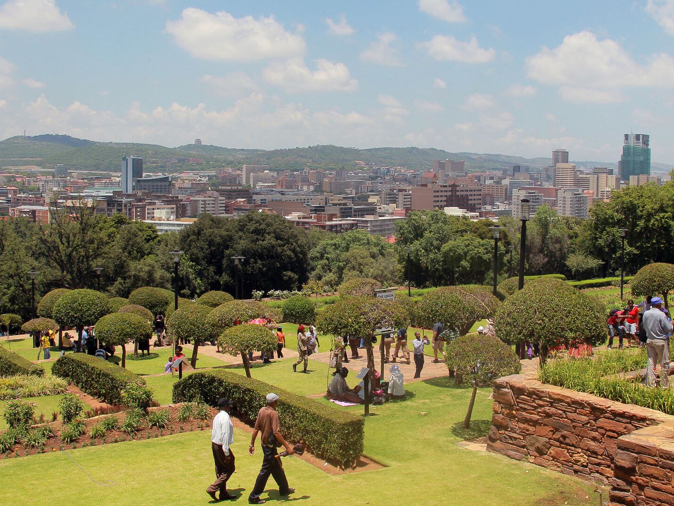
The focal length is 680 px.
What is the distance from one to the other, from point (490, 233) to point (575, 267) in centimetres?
1012

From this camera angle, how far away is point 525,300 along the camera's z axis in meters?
12.2

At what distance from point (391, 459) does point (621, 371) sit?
390cm

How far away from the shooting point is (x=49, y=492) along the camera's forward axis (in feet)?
27.8

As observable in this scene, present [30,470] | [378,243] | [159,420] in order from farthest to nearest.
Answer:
[378,243] → [159,420] → [30,470]

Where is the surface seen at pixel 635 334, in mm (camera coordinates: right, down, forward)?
(7297, 1987, 16331)

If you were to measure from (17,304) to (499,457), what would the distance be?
3412cm

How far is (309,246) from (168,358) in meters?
41.7

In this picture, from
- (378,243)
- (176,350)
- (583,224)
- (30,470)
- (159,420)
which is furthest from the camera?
(378,243)

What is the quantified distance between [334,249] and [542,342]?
1692 inches

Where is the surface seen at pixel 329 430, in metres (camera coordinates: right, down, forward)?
(-0.10, 2.51, 9.62)

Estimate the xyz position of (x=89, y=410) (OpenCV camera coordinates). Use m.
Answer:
(-4.43, 2.82, 12.42)

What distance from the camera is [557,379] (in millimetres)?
9943

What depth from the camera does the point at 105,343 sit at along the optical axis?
17814 millimetres

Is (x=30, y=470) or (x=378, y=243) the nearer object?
(x=30, y=470)

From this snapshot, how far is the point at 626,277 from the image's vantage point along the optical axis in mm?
35597

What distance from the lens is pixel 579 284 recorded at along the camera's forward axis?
33.1 m

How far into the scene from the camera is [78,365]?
1526cm

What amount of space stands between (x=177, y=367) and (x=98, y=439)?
6.39 m

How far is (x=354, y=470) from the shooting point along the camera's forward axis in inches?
376

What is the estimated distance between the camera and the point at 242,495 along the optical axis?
8.28m

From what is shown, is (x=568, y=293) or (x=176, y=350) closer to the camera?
(x=568, y=293)

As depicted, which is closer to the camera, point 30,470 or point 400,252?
point 30,470
